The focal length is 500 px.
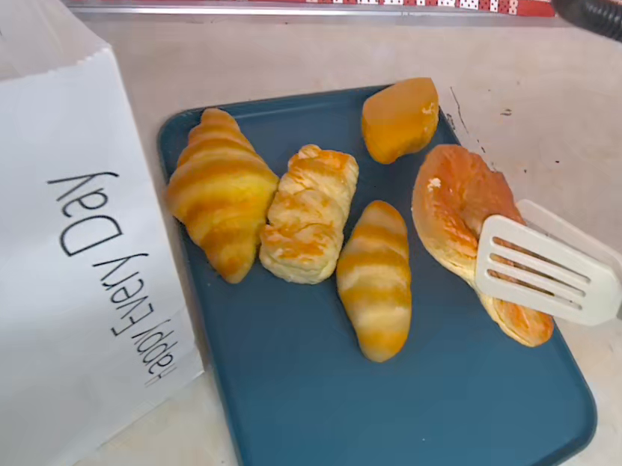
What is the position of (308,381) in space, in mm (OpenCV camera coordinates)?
(1, 103, 387)

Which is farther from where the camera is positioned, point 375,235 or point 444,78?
point 444,78

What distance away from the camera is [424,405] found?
14.90 inches

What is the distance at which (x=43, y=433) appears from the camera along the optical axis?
0.312 m

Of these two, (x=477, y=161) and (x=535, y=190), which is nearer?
(x=477, y=161)

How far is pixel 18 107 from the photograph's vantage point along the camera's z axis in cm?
16.9

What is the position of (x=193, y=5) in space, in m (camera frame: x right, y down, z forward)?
(-0.117, -0.230, 0.610)

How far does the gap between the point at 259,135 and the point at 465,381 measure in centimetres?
27.9

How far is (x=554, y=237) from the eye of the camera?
277mm

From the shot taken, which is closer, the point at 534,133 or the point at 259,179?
the point at 259,179

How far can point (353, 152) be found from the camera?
0.497 meters

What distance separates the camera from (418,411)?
0.376 meters

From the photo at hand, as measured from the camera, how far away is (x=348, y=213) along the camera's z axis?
1.403 feet

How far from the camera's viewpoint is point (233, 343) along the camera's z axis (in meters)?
0.401

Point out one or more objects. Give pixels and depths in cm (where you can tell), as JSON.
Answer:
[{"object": "tray", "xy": [385, 438], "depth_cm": 36.7}, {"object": "ring pastry", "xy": [447, 199]}]

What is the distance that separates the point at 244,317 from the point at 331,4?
1.276 feet

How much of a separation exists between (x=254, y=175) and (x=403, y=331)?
0.162 meters

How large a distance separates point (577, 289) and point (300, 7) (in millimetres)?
480
